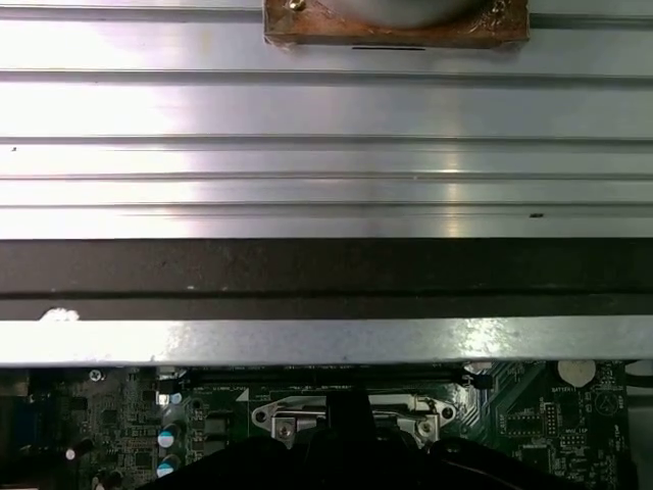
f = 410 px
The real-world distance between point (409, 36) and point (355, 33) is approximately 32 millimeters.
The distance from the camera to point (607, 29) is 253 millimeters.
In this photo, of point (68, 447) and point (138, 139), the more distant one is point (138, 139).
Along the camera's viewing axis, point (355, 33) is 236 millimeters out.
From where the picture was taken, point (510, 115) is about 248 millimeters away.
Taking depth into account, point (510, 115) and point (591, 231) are 87 millimeters apart.
